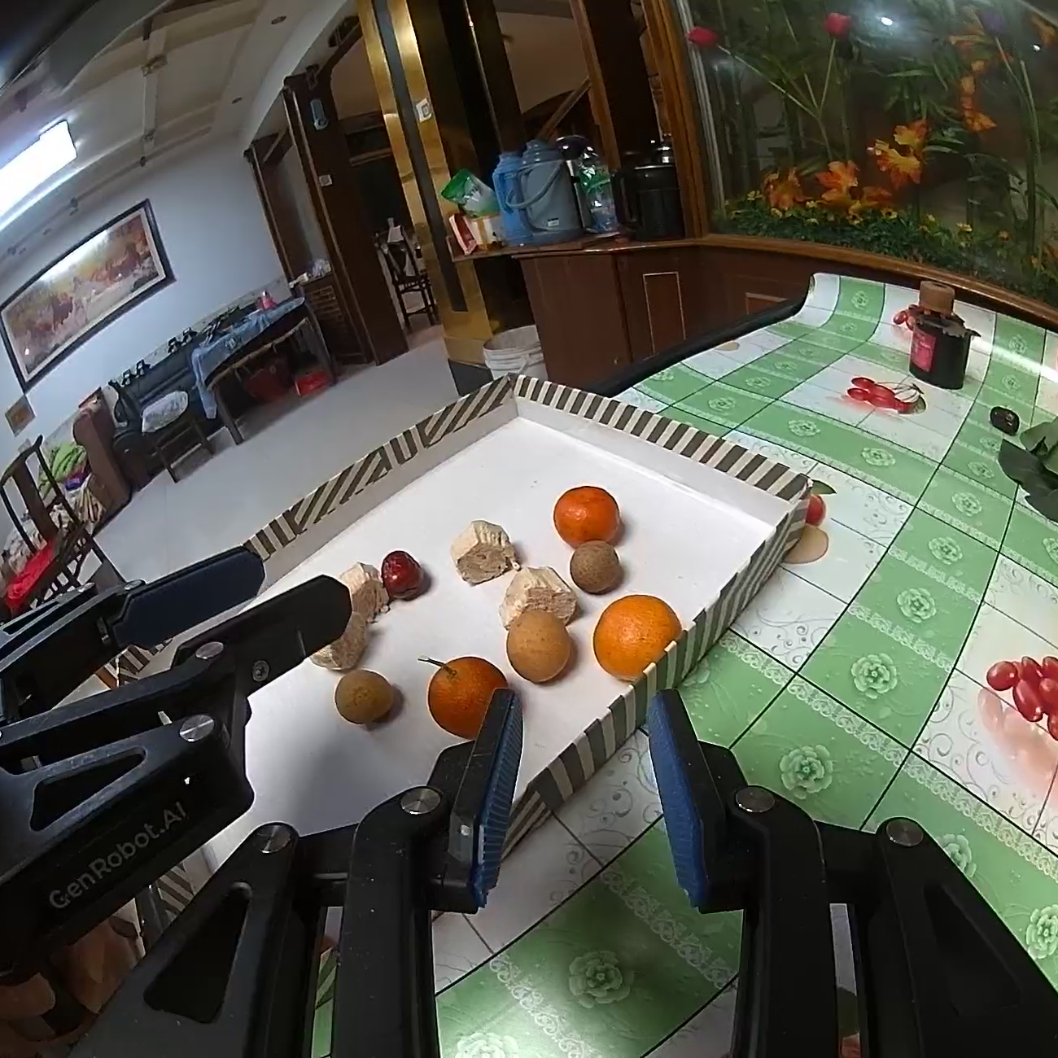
(1) Before I do anything, I need to know how wide the orange seen at (634, 633) is.
Solution: 1.3 in.
(2) What's the small tan round fruit seen at (539, 644)'s width?
Solution: 1.1 in.
